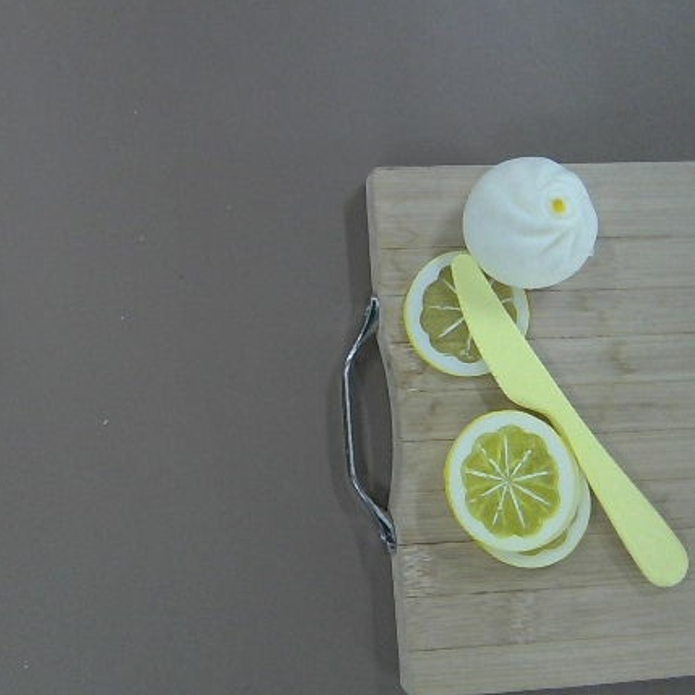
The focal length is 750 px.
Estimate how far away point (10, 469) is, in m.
0.34
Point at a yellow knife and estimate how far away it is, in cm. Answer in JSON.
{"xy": [652, 543], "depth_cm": 33.4}
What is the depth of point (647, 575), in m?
0.33
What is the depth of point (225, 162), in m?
0.37
